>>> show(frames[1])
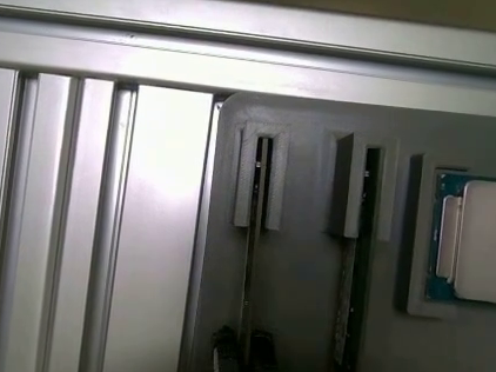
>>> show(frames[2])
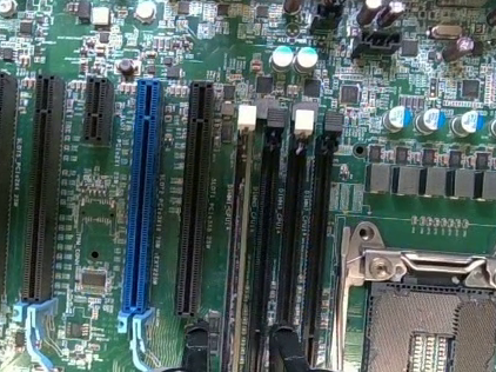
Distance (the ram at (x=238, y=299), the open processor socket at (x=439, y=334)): 3.1 inches
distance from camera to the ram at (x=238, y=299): 7.1 inches
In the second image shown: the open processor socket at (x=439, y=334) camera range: 7.2 inches
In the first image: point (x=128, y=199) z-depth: 7.0 inches
